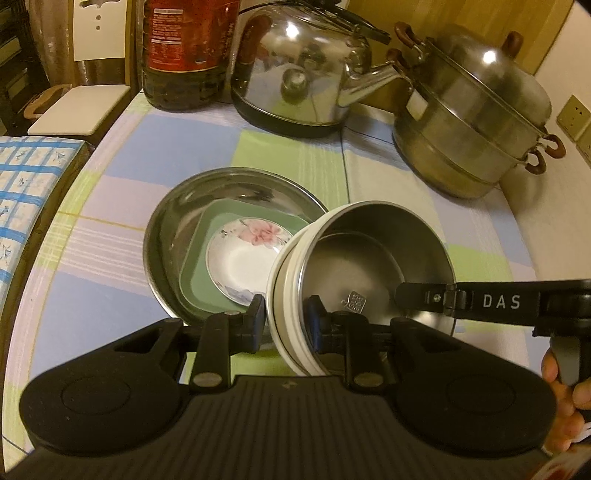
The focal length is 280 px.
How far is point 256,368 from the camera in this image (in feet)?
0.791

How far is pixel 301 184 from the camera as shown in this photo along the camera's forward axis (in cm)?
39.1

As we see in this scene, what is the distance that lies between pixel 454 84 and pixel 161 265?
1.524 feet

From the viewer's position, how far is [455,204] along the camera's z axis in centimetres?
45.3

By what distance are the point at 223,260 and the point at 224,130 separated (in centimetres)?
23.9

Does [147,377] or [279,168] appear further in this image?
[279,168]

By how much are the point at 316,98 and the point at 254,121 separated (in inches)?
4.29

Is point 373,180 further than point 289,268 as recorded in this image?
Yes

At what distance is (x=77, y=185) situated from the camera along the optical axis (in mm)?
291

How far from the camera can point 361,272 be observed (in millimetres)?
185

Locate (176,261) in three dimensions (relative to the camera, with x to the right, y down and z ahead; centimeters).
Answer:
(-11.5, 2.8, 26.3)

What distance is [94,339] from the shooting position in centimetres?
20.8

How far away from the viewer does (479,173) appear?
1.255 feet

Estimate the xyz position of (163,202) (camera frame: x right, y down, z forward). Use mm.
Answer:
(-135, -33, 273)

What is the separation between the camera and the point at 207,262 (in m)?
0.264

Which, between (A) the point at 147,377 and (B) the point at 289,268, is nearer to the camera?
(A) the point at 147,377

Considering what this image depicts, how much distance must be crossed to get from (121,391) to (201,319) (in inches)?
7.77

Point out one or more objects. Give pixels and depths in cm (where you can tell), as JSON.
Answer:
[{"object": "steel kettle", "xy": [299, 70], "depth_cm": 35.8}, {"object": "green square plate", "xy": [196, 266], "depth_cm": 28.0}, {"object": "round steel plate", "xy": [166, 236], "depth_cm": 26.4}, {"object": "blue-checked box", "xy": [30, 192]}, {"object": "white chair seat", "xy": [78, 107], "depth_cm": 83.5}, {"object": "oil bottle", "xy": [185, 52], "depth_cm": 32.3}]
